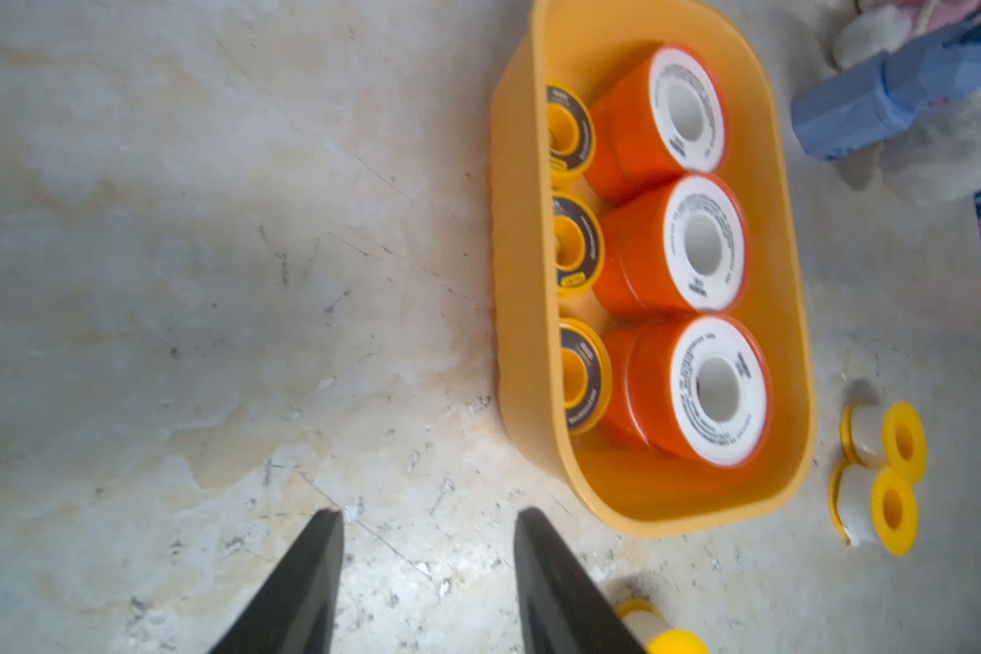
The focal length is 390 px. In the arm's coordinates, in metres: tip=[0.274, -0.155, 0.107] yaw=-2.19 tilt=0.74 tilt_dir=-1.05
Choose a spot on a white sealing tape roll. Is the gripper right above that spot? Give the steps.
White sealing tape roll: at (873, 502)
Spot straight below the gripper: (363, 459)
Offset right in the image ~ 0.365 m
Offset up in the image ~ -0.048 m
Image right, in the arm's axes = (cos(yaw), sin(yaw)) = (cos(-2.19), sin(-2.19)) = (-0.580, -0.814)
Image up, in the arm's axes = (-sin(yaw), cos(yaw)) = (0.814, -0.580)
Move = offset right * image right + offset up * image up = 0.365 * (-0.580, -0.814) + (-0.048) * (0.814, -0.580) = (-0.251, -0.269) m
New position = tip + move = (0.274, -0.155) + (-0.251, -0.269) = (0.023, -0.424) m
Length of the move = sqrt((-0.251)**2 + (-0.269)**2) = 0.368 m
Lined up (within 0.02 m)? 0.368 >= 0.02, so no
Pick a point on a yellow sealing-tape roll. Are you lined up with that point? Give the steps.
Yellow sealing-tape roll: at (567, 112)
Spot straight below the gripper: (363, 459)
Offset right in the image ~ 0.107 m
Offset up in the image ~ 0.177 m
Image right, in the arm's axes = (cos(yaw), sin(yaw)) = (cos(-2.19), sin(-2.19)) = (-0.580, -0.814)
Image up, in the arm's axes = (-sin(yaw), cos(yaw)) = (0.814, -0.580)
Move = offset right * image right + offset up * image up = 0.107 * (-0.580, -0.814) + 0.177 * (0.814, -0.580) = (0.082, -0.190) m
New position = tip + move = (0.274, -0.155) + (0.082, -0.190) = (0.356, -0.345) m
Length of the move = sqrt(0.082**2 + (-0.190)**2) = 0.207 m
Lined up (within 0.02 m)? 0.207 >= 0.02, so no
